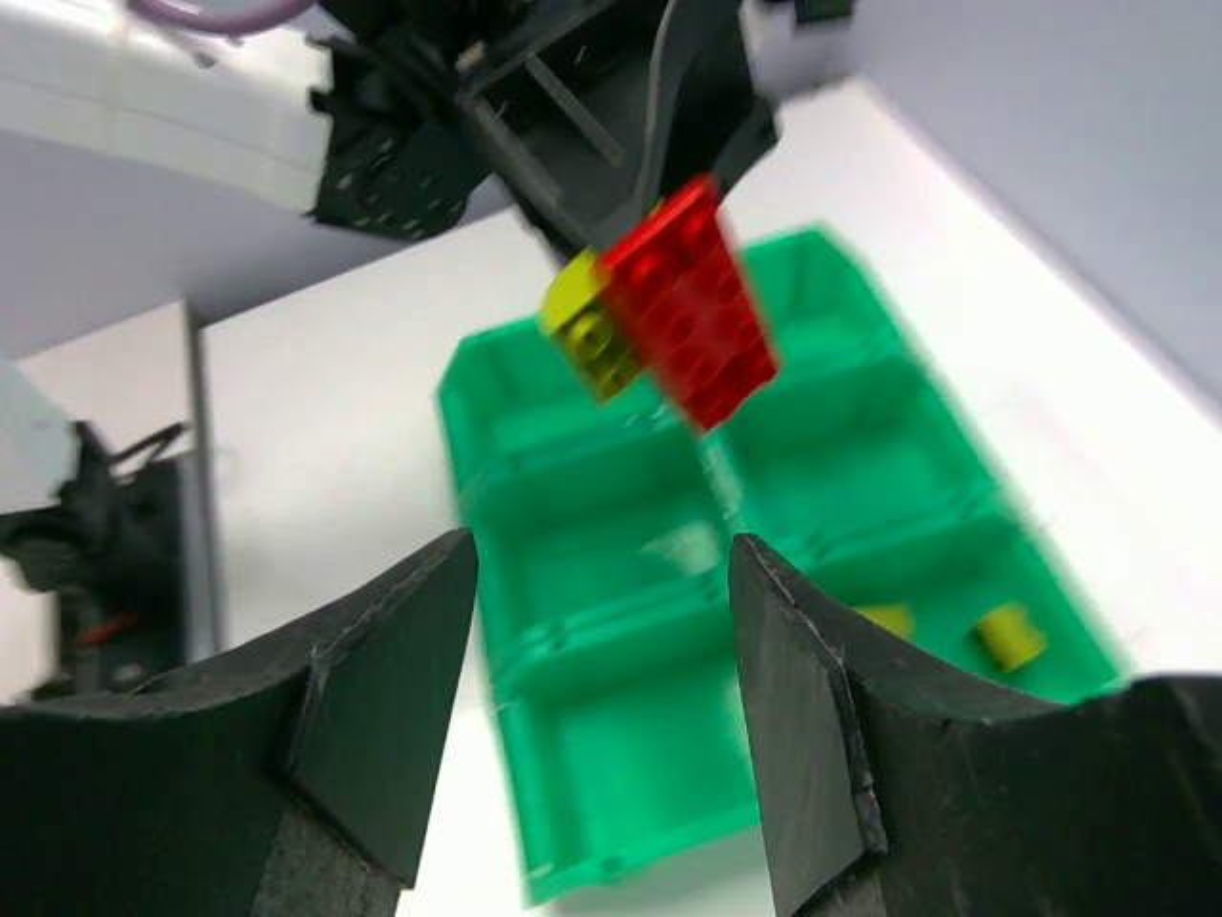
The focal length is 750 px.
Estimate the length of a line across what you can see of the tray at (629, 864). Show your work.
Physical size: about 33.2 cm
Edge pixels: (482, 628), (978, 450)
Size in pixels = sqrt((978 - 482)^2 + (628 - 450)^2) = 527 px
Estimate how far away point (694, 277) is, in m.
0.179
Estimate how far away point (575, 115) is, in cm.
22.2
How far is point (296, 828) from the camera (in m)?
0.072
